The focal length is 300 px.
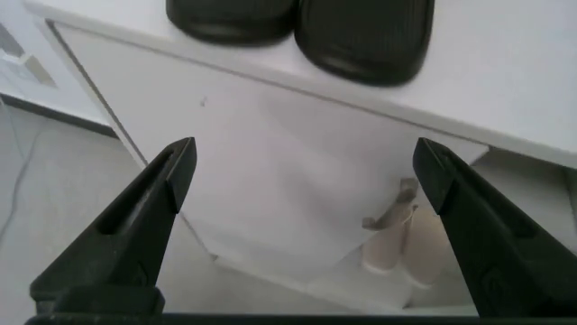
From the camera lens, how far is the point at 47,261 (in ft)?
2.72

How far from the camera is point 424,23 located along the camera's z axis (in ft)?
0.74

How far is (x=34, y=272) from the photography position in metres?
0.81

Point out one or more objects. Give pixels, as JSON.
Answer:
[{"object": "black slippers", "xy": [297, 18]}]
